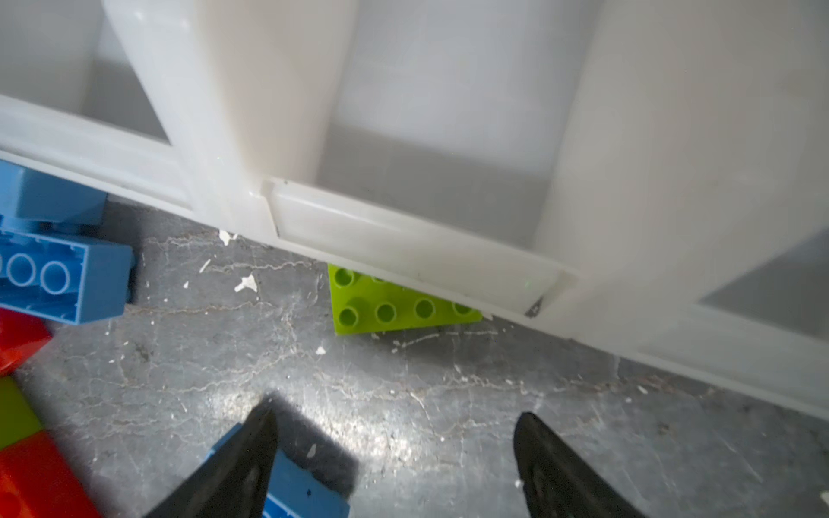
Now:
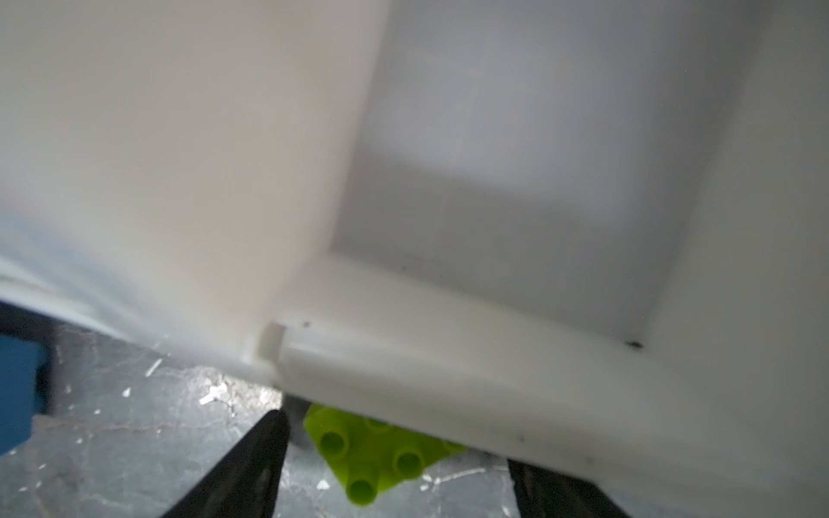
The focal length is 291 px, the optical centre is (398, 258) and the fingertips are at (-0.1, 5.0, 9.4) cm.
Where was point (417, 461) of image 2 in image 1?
[392, 313]
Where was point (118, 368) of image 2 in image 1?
[181, 267]
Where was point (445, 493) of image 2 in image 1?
[410, 355]
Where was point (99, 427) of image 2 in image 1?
[166, 312]
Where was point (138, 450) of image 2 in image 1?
[191, 328]
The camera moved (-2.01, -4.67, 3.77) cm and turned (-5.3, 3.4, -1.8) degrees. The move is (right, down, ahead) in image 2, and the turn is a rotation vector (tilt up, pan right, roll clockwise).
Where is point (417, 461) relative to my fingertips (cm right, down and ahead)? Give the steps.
In image 1: (392, 313)
Lens distortion: small
Corrected for the turn = (392, 313) rotated by (5.3, -3.4, 1.8) degrees = (374, 285)
Parallax in y = 285 − 461 = -176 px
Pixels from centre = 285 − 258 = 27 px
Depth = (focal length × move down − pixels from centre × move ahead) / parallax = (291 × (-4.67) − 27 × 3.77) / (-176) = (-1358.97 − 101.79) / (-176) = -1460.76 / (-176) = 8.3 cm
Right of the camera ≈ 0.6 cm
Down from the camera ≈ 5.4 cm
From the fingertips = (right, down, depth) − fingertips = (0.6, 5.4, 8.3) − (-0.1, 5.0, 9.4) = (0.7, 0.4, -1.1) cm
Would the fingertips close on that exact spot? yes
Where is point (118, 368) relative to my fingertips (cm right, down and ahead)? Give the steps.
In image 1: (181, 267)
Lens distortion: small
Corrected for the turn = (181, 267) rotated by (5.3, -3.4, 1.8) degrees = (152, 232)
Parallax in y = 232 − 368 = -136 px
Pixels from centre = 232 − 258 = -26 px
Depth = (focal length × move down − pixels from centre × move ahead) / parallax = (291 × (-4.67) − (-26) × 3.77) / (-136) = (-1358.97 − (-98.02)) / (-136) = -1260.95 / (-136) = 9.3 cm
Right of the camera ≈ -8.9 cm
Down from the camera ≈ 3.3 cm
From the fingertips = (right, down, depth) − fingertips = (-8.9, 3.3, 9.3) − (-0.1, 5.0, 9.4) = (-8.8, -1.7, -0.1) cm
Would the fingertips close on that exact spot? no
